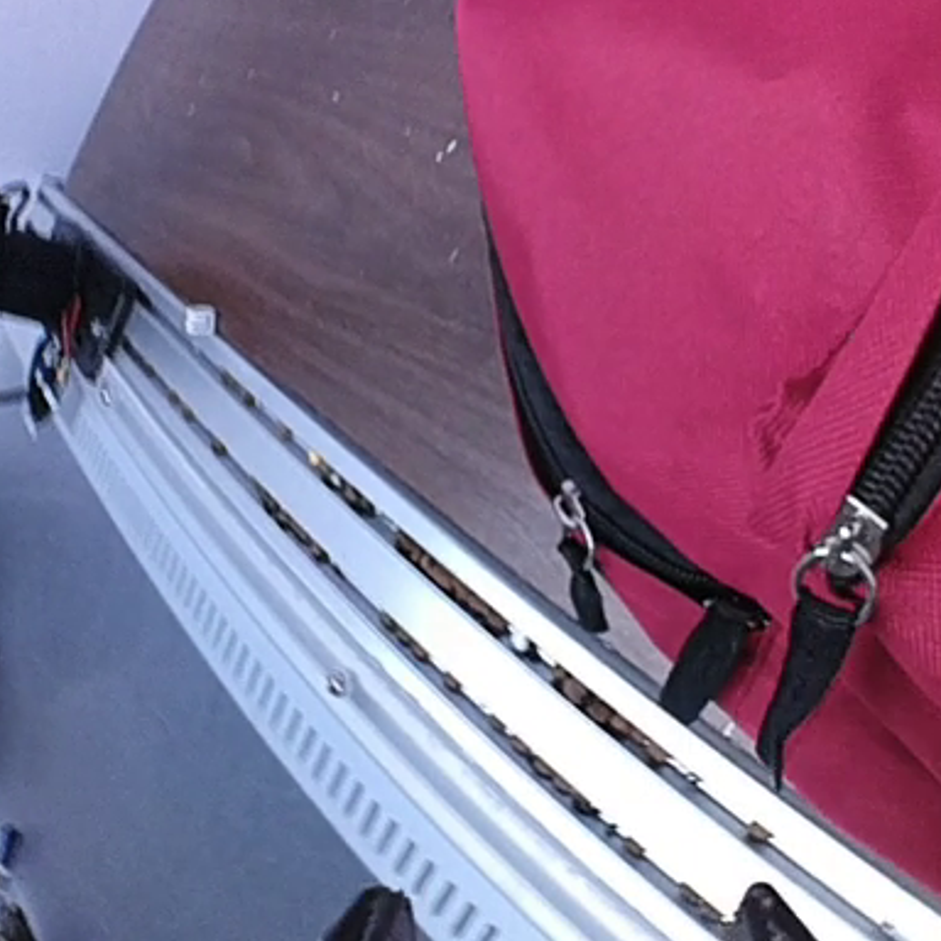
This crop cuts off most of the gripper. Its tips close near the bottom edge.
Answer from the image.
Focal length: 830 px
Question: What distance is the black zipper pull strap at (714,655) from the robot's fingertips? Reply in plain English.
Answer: Around 8.4 cm to the black zipper pull strap at (714,655).

